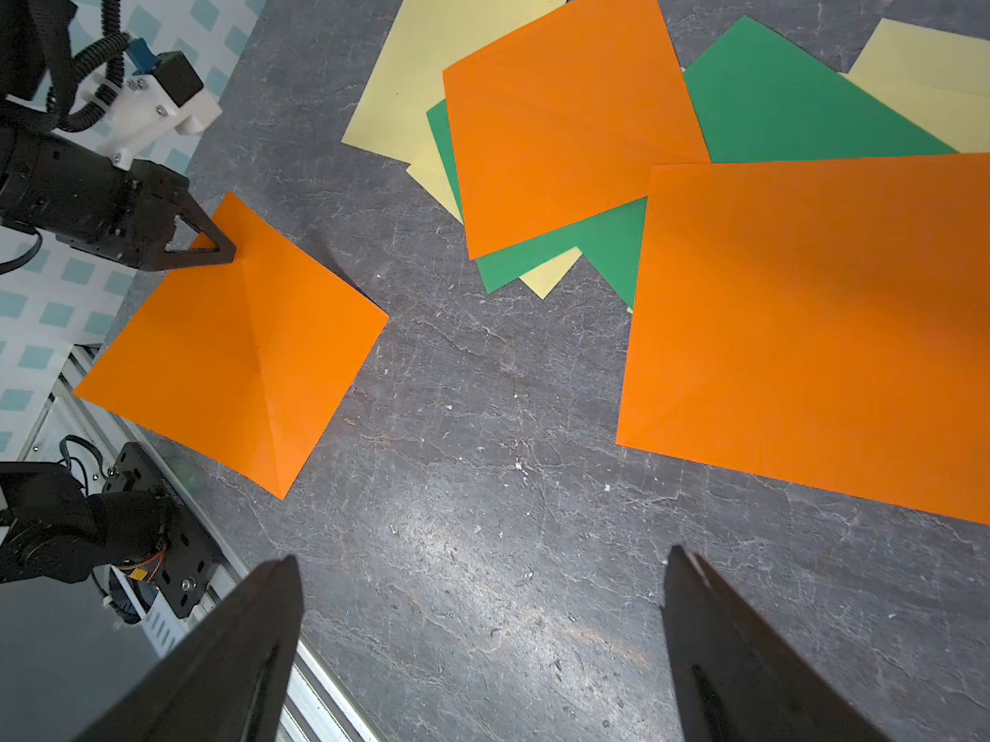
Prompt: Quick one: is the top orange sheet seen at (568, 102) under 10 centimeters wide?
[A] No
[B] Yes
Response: [A] No

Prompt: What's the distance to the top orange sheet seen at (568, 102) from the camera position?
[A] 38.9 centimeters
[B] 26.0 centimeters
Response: [A] 38.9 centimeters

